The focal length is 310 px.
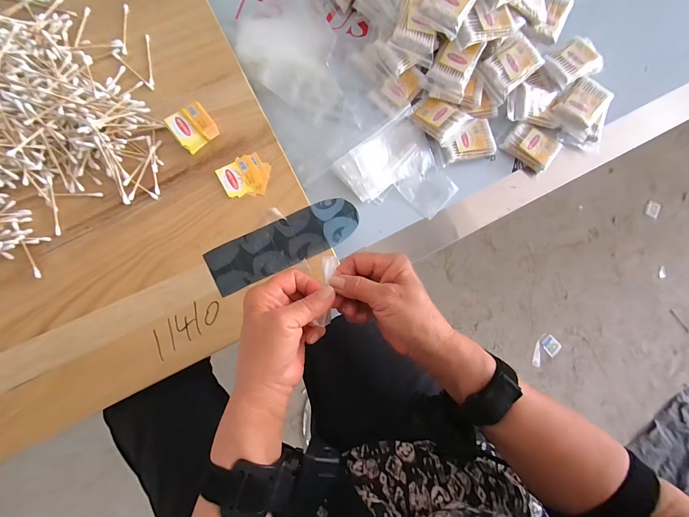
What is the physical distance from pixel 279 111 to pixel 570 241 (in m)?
0.955

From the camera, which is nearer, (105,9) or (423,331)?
(423,331)

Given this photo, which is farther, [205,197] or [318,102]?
[318,102]

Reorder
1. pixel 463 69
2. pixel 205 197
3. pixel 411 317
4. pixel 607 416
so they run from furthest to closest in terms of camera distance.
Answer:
pixel 607 416
pixel 463 69
pixel 205 197
pixel 411 317

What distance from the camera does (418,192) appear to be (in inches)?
17.78

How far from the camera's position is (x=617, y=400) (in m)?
0.882

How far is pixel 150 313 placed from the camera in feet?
1.181

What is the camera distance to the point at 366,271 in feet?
0.937

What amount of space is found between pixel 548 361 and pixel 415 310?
2.885ft

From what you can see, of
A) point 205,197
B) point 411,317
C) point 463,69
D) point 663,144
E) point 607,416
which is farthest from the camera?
point 663,144

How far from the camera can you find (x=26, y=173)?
35.1 cm

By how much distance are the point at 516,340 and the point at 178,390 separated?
0.899 m

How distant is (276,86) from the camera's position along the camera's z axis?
0.440 metres

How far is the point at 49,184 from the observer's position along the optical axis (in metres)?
0.364

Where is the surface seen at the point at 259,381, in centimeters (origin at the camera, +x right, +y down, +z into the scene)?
(-6.5, 9.3, 23.1)

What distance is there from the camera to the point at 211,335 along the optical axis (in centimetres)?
36.2

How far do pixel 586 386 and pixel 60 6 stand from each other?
136.4 cm

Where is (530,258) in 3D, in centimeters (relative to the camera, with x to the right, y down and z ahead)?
(57.5, 0.0, 94.7)

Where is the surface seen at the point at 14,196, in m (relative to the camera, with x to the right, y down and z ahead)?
(-0.400, -0.076, 0.370)

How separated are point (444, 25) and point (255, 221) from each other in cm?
35.0

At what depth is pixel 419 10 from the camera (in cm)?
39.7

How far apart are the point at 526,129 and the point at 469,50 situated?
0.462 ft
